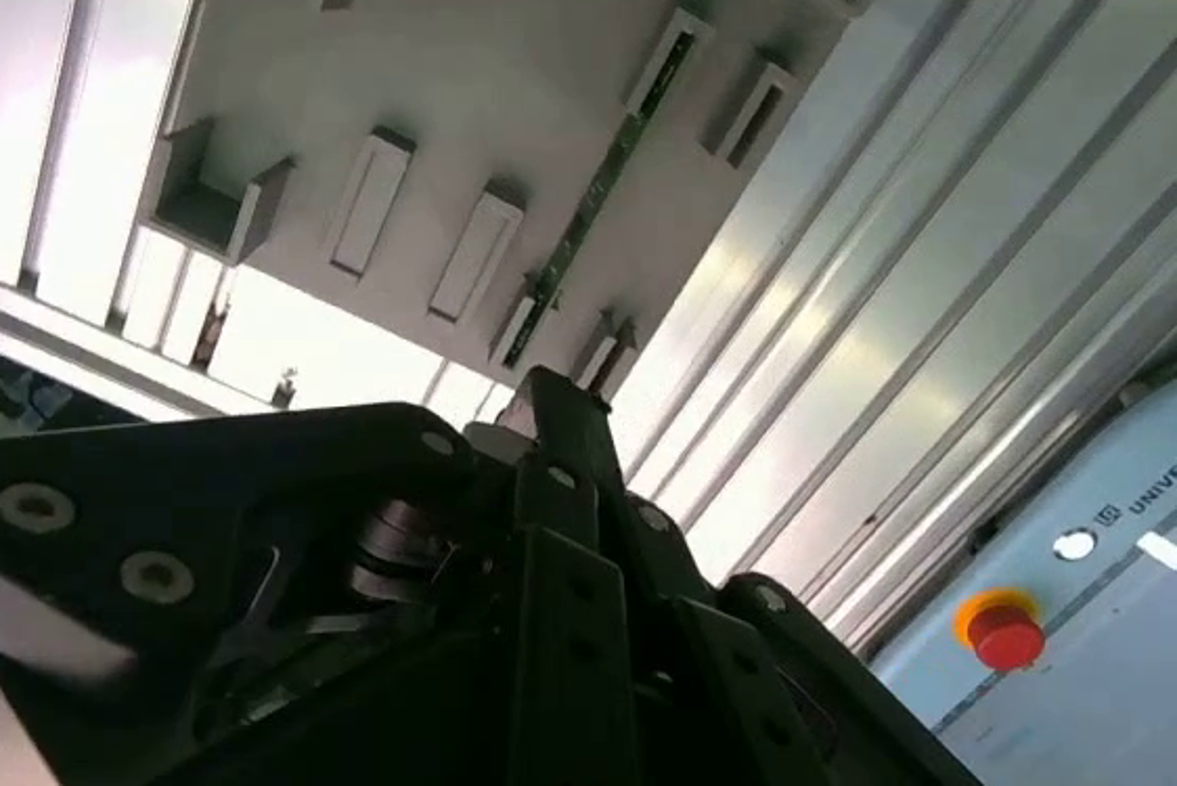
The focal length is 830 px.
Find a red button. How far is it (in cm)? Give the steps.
Position in the image: (1006, 640)
Opposite edges: (1006, 606), (1006, 669)
Apparent span = 669 - 606 = 63 px
True span: about 2.9 cm
Depth = focal length * true span / apparent span = 830 * 2.9 / 63 = 38.2 cm
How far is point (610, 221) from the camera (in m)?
0.326
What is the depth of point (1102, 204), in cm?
32.0
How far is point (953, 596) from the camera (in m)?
0.383
